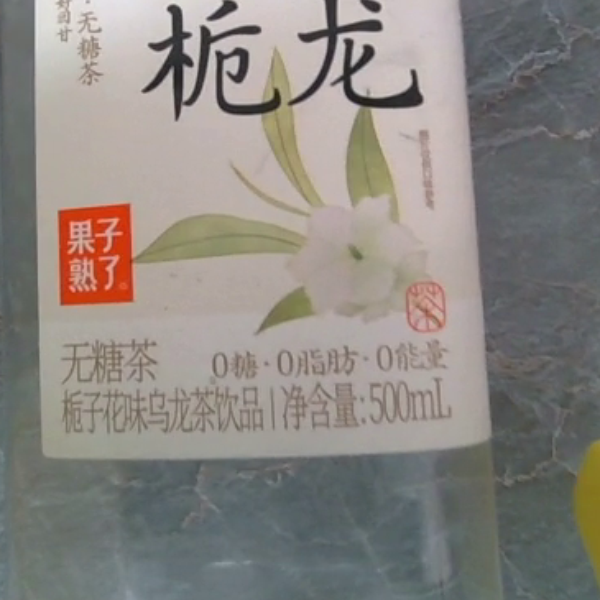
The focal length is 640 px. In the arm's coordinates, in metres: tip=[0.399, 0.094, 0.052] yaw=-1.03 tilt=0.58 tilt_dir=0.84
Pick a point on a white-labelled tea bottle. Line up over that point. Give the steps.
White-labelled tea bottle: at (245, 168)
Where the gripper would land: (290, 422)
Offset right in the picture: about 0.001 m
Offset up in the picture: about 0.041 m
Picture right, in the arm's axes = (cos(yaw), sin(yaw)) = (cos(-1.03), sin(-1.03)) = (0.515, -0.857)
Picture up, in the arm's axes = (-sin(yaw), cos(yaw)) = (0.857, 0.515)
Move = offset right * picture right + offset up * picture up = 0.001 * (0.515, -0.857) + 0.041 * (0.857, 0.515) = (0.036, 0.020) m
Target = tip + move = (0.399, 0.094) + (0.036, 0.020) = (0.435, 0.114) m
Distance to move = sqrt(0.036^2 + 0.020^2) = 0.041 m
Lined up before the move (within 0.02 m)? 0.041 >= 0.02, so no
